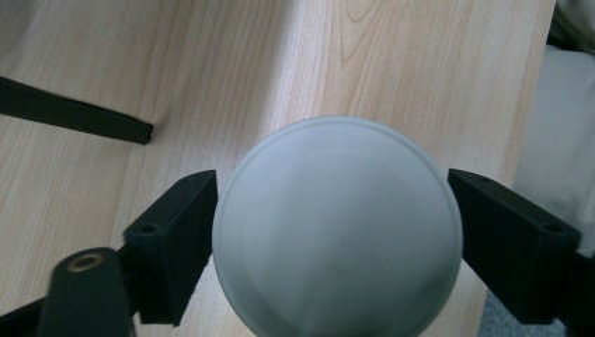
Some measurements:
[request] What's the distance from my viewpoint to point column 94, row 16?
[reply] 24.7 cm
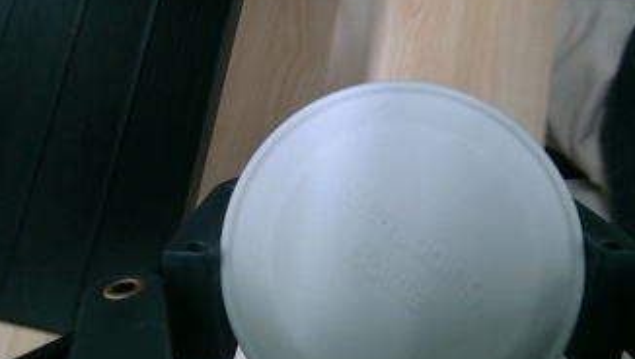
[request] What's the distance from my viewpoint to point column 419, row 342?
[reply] 7.3 cm
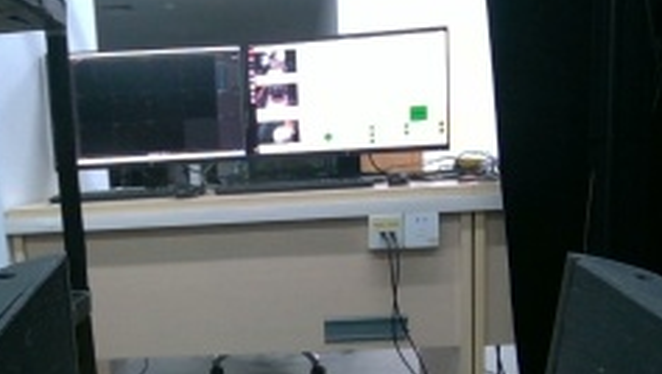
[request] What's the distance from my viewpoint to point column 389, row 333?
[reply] 131.1 cm
